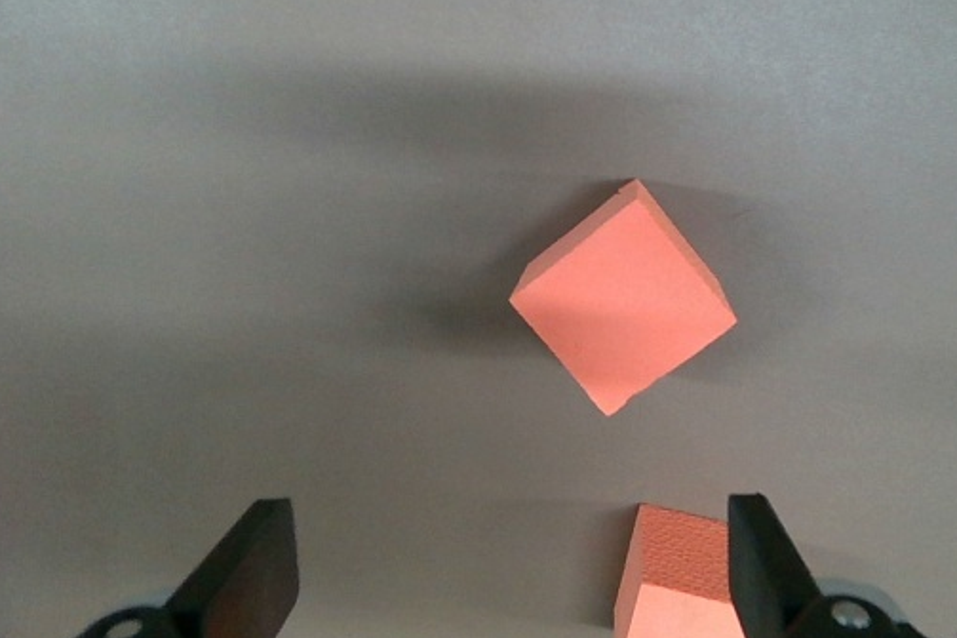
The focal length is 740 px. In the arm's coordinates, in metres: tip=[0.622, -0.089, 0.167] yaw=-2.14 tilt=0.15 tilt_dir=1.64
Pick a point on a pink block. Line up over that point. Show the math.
Pink block: pixel (623, 301)
Spot straight below the gripper: (564, 338)
Error right in the picture ~ 0.022 m
Error up in the picture ~ 0.014 m
Picture right, in the arm's axes = (cos(yaw), sin(yaw)) = (cos(-2.14), sin(-2.14)) = (-0.539, -0.842)
Picture up, in the arm's axes = (-sin(yaw), cos(yaw)) = (0.842, -0.539)
Move = error right * picture right + error up * picture up = 0.022 * (-0.539, -0.842) + 0.014 * (0.842, -0.539) = (0.000, -0.026) m
New position = tip + move = (0.622, -0.089) + (0.000, -0.026) = (0.622, -0.115) m
Distance to move = sqrt(0.000**2 + (-0.026)**2) = 0.026 m
Already lined up (within 0.02 m)? 0.026 >= 0.02, so no
